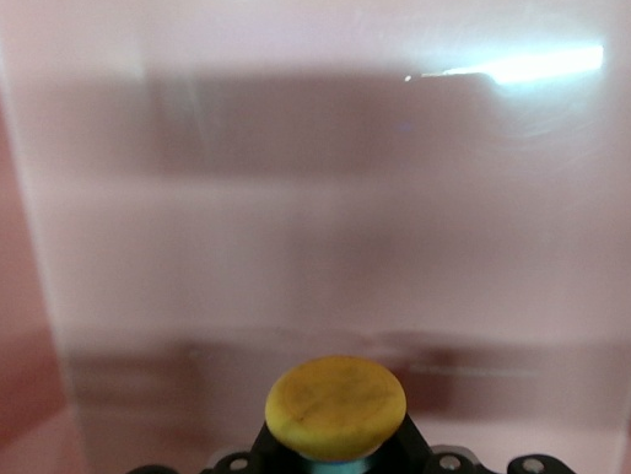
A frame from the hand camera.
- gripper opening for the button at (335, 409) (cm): 4
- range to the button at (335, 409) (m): 0.13
